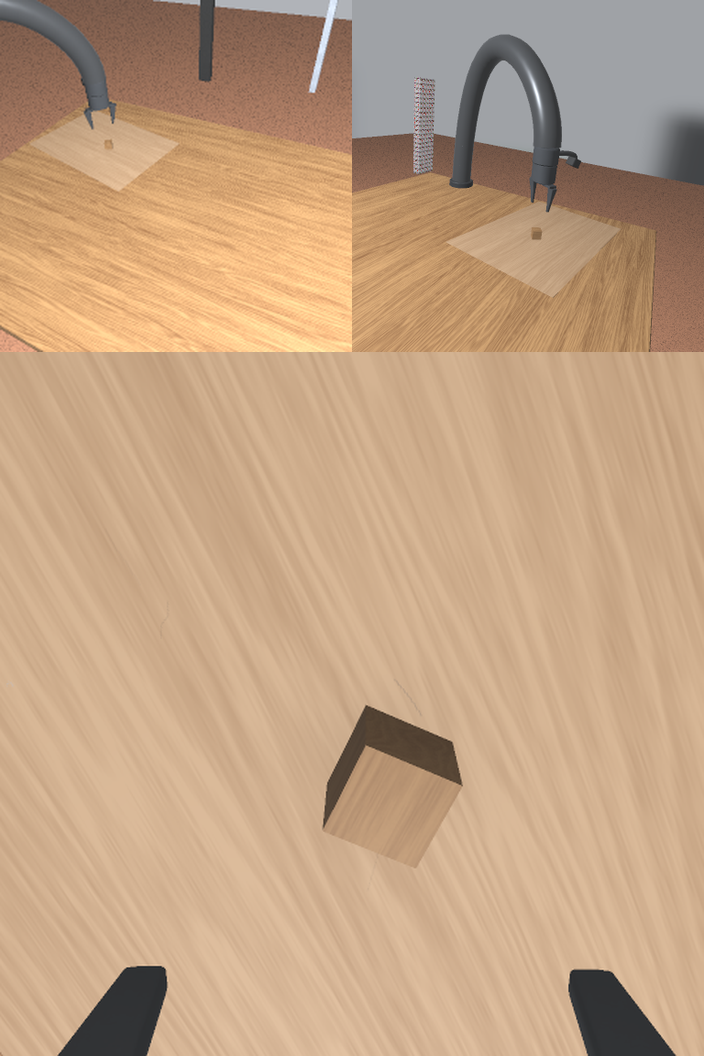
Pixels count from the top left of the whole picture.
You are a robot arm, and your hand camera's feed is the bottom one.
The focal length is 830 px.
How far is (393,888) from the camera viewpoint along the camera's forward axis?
0.226 metres

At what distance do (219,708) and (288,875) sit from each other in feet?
0.168

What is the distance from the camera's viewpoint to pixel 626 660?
0.201 metres

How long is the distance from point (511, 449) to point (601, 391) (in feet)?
0.072

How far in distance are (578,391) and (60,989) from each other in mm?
210

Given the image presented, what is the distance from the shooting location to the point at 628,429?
7.14 inches

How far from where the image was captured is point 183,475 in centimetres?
18.7

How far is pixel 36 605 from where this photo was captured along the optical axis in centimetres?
19.8

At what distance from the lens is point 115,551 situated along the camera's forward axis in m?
0.193

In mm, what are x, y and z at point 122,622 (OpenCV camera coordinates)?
(-55, -20, 200)

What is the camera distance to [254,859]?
0.733 feet

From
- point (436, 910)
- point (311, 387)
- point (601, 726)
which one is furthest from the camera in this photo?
point (436, 910)

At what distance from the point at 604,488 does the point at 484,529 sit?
0.028m

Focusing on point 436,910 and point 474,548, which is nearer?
point 474,548

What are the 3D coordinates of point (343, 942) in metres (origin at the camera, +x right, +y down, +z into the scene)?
(-0.002, 0.067, 0.233)

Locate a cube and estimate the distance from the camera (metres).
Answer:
(392, 787), 0.188 metres

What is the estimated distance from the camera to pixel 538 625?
19.8 cm

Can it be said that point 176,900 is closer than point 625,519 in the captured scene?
No
